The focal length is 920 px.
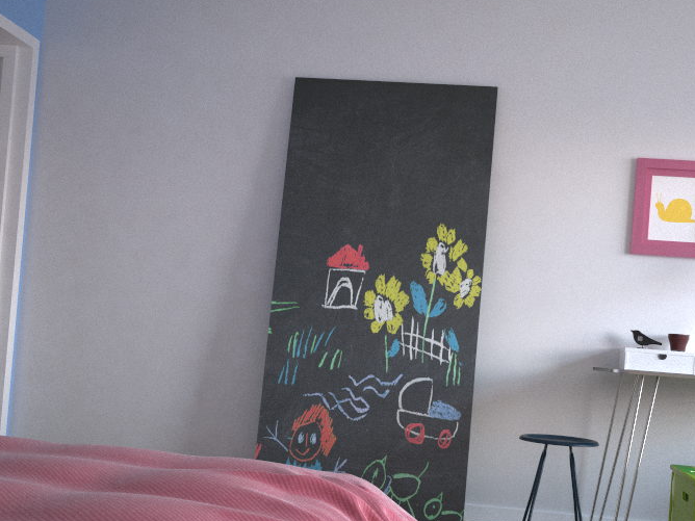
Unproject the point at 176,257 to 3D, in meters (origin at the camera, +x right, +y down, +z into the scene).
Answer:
(-0.82, -0.01, 4.51)

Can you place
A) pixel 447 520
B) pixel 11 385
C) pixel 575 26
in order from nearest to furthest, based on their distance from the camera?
1. pixel 447 520
2. pixel 575 26
3. pixel 11 385

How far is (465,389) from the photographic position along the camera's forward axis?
4.04 metres

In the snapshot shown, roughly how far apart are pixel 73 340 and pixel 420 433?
1.77 m

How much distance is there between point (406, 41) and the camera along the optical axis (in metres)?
4.43

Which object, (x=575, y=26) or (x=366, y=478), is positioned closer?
(x=366, y=478)

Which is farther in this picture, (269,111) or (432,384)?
(269,111)

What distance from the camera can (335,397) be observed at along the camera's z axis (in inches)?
163

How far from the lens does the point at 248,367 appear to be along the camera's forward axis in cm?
439

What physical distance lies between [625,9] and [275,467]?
3.07m

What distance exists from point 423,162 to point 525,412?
1.24 meters

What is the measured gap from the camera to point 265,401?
418cm

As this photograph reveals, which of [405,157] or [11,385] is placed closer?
[405,157]

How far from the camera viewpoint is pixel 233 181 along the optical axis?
4503 mm

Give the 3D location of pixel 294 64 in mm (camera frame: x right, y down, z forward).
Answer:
(-245, -927, 4512)

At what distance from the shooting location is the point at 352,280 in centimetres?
423

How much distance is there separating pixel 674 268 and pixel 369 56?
5.69ft

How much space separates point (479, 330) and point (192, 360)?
137 cm

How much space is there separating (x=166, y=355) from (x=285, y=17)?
1714 mm

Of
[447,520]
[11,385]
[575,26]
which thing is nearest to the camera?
[447,520]

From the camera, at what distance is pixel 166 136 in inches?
181

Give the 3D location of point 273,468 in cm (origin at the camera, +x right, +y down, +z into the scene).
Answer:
(-17, 48, 210)

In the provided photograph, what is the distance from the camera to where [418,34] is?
14.5 feet
